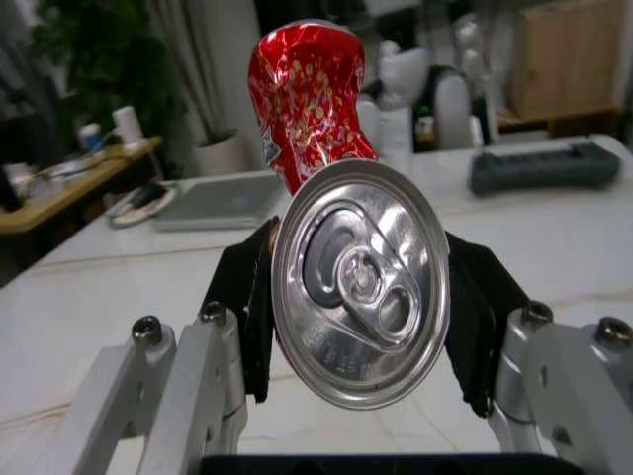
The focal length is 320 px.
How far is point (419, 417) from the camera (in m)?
0.261
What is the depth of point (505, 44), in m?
1.681
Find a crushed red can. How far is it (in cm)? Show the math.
Location: (309, 94)
Edge pixels: (257, 116), (357, 94)
Size in pixels = √((357 - 257)² + (116 - 94)²) = 102 px
Real size ≈ 4.5 cm
Distance from the camera = focal length × real size / size in pixels = 320 × 4.5 / 102 = 14.1 cm
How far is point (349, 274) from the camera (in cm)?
10.5
